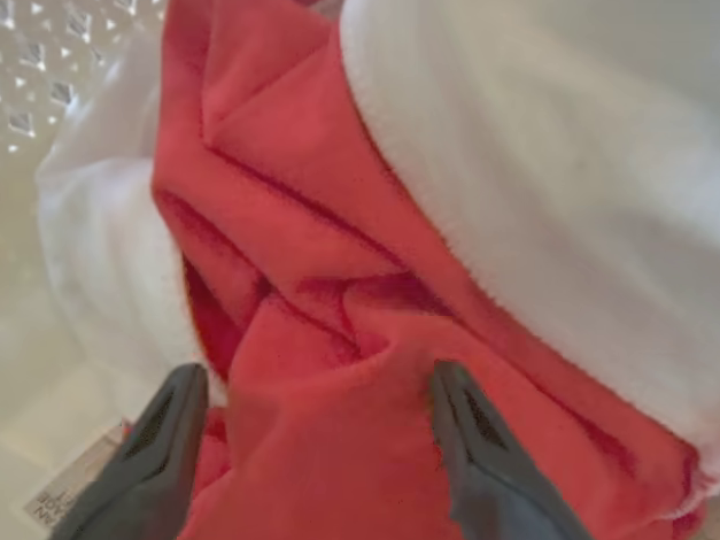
Depth to the red clothing at column 296, row 256, please. [millimeters] Answer in JSON. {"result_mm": 101}
Camera-to-pixel column 72, row 365 range (millimeters)? Answer in JSON. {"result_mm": 160}
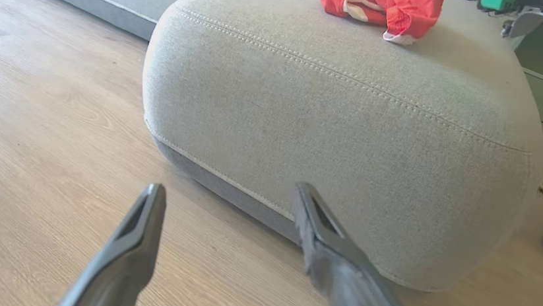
Depth to the seat at column 334, row 109, please. [millimeters] Answer in JSON. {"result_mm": 393}
Camera-to-pixel column 37, row 48 range (millimeters)? Answer in JSON. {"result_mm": 873}
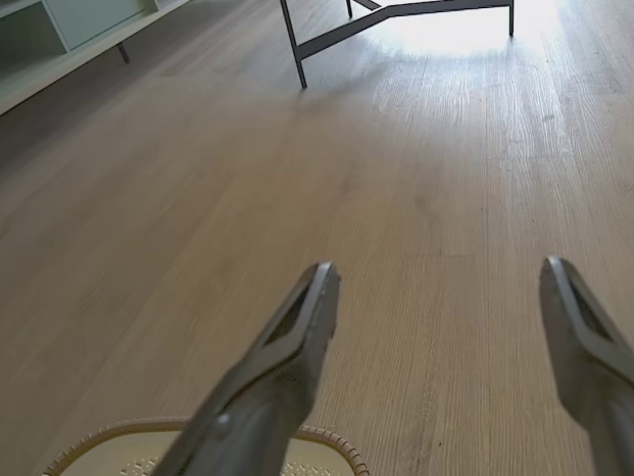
Depth to pixel column 302, row 257, please. [millimeters] Answer in JSON. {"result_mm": 872}
Camera-to-pixel column 282, row 274 range (millimeters)? Answer in JSON. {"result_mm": 859}
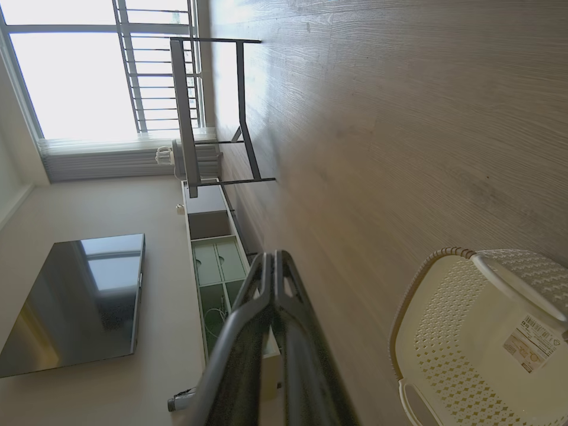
Depth to the dark television at column 77, row 302, please. [millimeters] Answer in JSON. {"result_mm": 1770}
Camera-to-black-framed table at column 184, row 103 range (millimeters)? Answer in JSON. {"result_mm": 1271}
